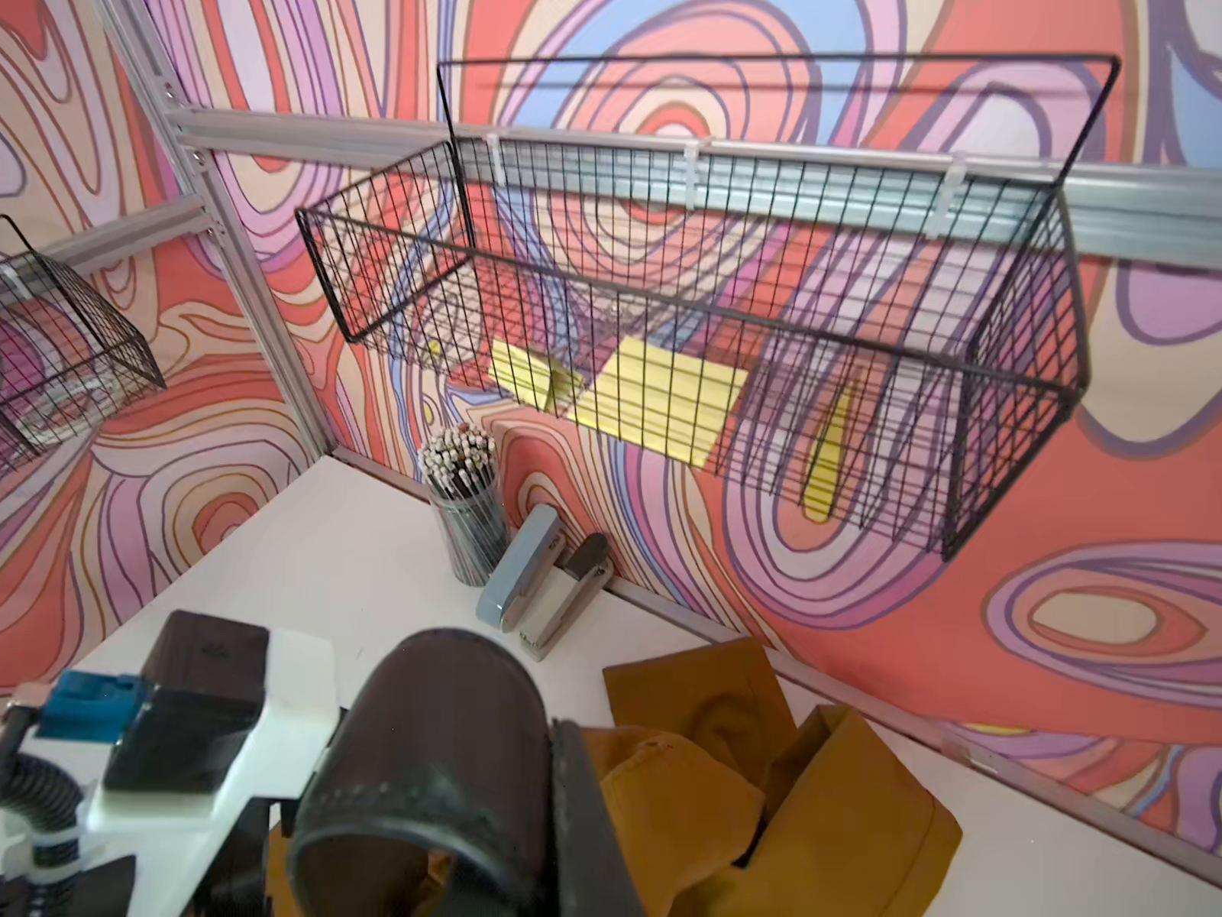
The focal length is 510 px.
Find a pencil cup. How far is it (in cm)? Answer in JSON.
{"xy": [475, 520], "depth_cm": 58.8}
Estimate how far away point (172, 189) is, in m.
0.629
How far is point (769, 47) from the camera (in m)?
0.303
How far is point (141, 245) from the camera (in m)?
0.598
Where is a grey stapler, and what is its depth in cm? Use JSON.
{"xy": [536, 594], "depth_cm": 64.5}
